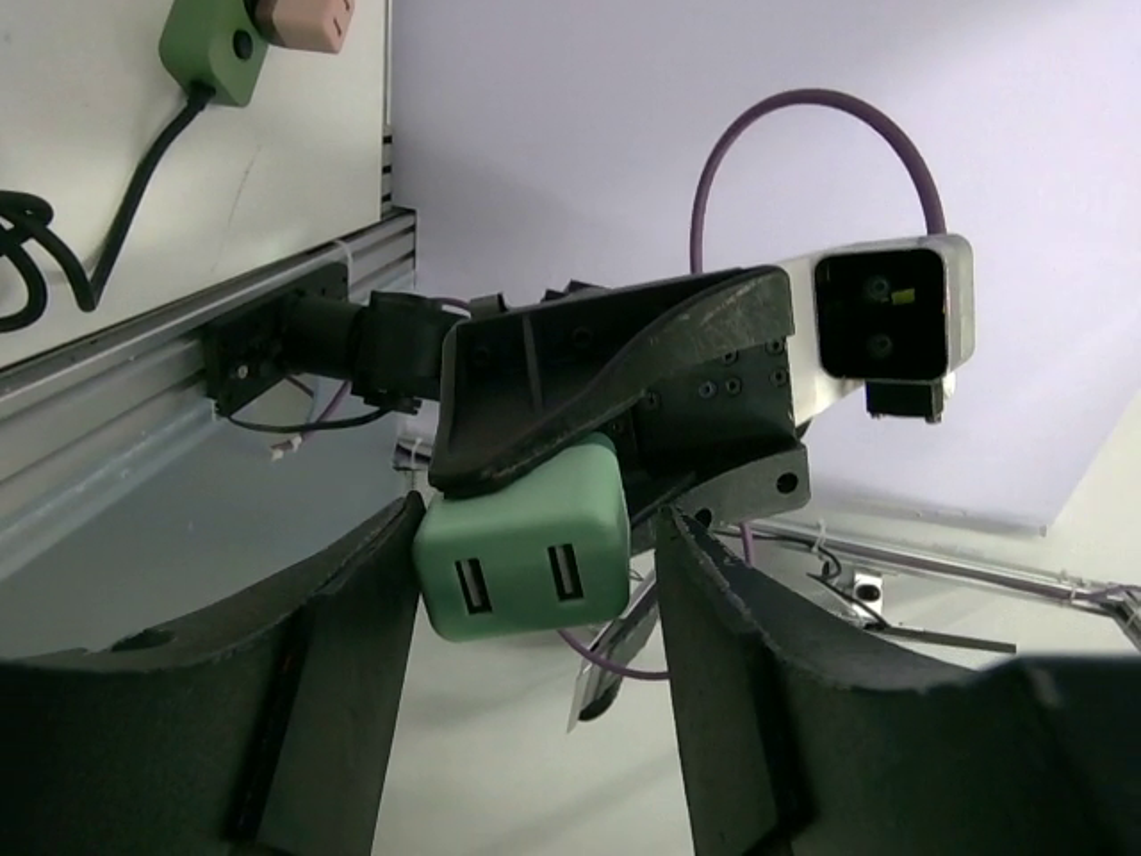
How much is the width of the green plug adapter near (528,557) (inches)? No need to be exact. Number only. 1
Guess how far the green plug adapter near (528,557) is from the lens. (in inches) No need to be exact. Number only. 5
